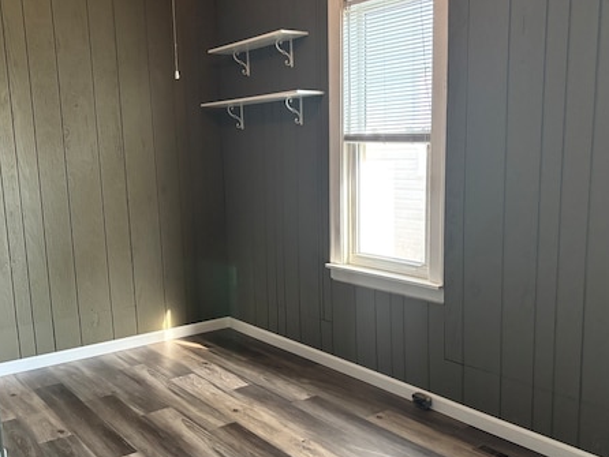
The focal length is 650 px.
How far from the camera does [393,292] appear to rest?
137 inches

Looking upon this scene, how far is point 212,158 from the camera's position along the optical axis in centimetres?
474

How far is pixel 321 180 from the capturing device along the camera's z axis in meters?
3.90

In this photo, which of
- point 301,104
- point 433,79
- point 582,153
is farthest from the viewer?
point 301,104

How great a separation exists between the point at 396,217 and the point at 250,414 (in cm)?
129

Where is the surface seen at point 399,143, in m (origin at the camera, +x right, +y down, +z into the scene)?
(0.49, -0.44, 3.40)

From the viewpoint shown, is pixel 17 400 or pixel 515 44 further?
pixel 17 400

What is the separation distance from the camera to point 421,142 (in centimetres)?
327

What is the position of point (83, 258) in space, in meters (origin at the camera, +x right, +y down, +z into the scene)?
(-1.45, 0.20, 4.26)

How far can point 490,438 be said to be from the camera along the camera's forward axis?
2.98 meters

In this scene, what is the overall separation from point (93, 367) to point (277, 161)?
1769 mm

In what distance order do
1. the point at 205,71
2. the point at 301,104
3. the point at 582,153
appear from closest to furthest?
the point at 582,153
the point at 301,104
the point at 205,71

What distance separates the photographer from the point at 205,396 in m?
3.59

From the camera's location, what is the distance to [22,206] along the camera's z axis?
13.2 ft

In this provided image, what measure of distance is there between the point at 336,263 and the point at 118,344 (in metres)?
1.68

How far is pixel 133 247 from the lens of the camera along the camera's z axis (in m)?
4.44

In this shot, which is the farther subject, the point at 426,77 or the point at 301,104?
the point at 301,104

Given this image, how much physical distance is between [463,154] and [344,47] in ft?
3.32

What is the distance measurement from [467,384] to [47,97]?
118 inches

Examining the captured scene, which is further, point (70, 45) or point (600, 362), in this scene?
point (70, 45)

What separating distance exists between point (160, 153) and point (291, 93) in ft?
3.89

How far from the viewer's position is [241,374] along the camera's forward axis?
3.93 m

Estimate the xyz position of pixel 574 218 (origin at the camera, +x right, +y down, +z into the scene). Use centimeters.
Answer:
(108, -4, 262)
